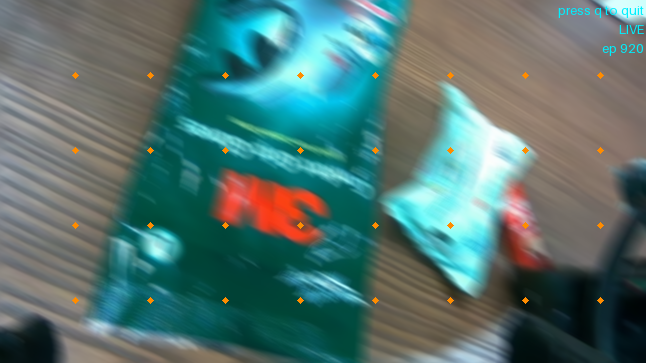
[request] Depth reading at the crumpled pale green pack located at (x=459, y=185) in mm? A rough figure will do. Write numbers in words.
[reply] Two hundred fifty-five millimetres.
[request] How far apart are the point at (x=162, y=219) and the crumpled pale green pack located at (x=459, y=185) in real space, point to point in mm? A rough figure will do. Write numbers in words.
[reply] One hundred seventy-one millimetres.
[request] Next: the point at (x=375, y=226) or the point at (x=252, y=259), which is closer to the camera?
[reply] The point at (x=252, y=259).
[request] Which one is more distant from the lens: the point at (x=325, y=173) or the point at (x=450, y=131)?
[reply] The point at (x=450, y=131).
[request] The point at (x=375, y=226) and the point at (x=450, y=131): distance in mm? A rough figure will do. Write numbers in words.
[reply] Eighty-six millimetres.
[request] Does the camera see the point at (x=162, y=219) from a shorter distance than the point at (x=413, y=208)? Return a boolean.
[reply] True
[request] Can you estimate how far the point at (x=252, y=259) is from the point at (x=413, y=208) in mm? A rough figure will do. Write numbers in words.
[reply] One hundred one millimetres.
